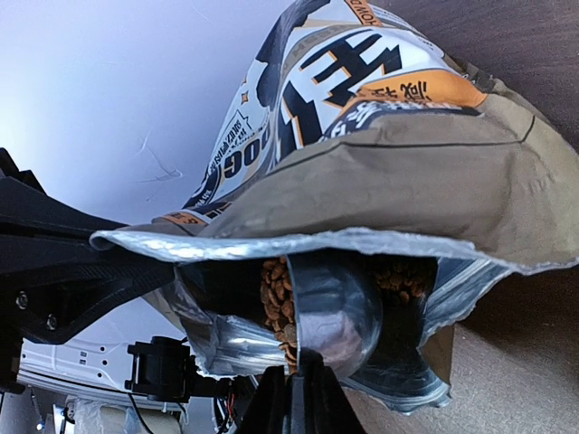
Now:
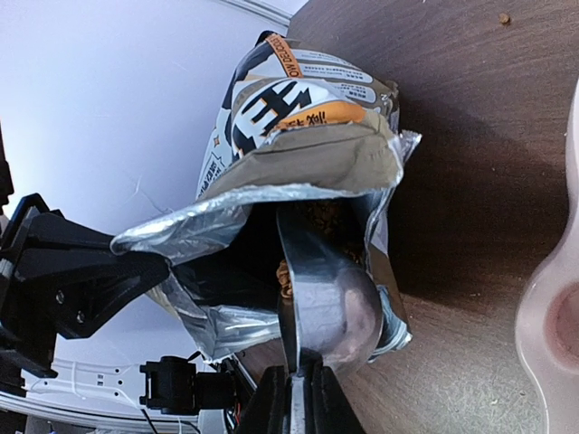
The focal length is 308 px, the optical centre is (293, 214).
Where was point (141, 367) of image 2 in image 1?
[129, 347]
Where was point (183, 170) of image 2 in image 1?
[196, 129]
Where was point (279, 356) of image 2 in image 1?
hidden
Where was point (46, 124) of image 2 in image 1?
[51, 67]
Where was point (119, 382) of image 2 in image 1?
[104, 363]
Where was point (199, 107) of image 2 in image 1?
[222, 63]
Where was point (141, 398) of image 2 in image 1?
[127, 382]
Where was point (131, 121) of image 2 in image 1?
[145, 71]
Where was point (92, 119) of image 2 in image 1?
[102, 66]
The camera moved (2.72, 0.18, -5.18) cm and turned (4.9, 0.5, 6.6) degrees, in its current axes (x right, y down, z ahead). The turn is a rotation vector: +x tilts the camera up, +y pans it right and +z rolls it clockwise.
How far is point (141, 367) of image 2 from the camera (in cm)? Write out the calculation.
Match in image 1: (129, 347)
Lens distortion: too large to triangulate
Estimated depth: about 36.1 cm
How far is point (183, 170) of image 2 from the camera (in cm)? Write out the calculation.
Match in image 1: (196, 129)
Lens distortion: too large to triangulate
Estimated depth: about 59.1 cm
